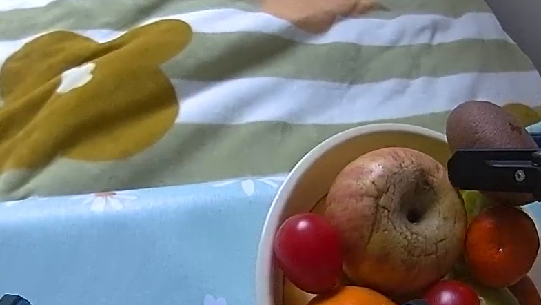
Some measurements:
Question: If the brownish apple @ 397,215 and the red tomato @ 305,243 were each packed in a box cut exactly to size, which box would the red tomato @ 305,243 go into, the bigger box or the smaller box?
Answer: the smaller box

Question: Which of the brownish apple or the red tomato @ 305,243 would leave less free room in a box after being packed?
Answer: the brownish apple

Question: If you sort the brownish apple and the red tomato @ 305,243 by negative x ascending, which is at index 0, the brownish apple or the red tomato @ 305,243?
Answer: the brownish apple

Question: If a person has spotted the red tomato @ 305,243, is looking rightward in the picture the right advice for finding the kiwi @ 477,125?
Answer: yes

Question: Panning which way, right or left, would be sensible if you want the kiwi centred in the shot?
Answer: right

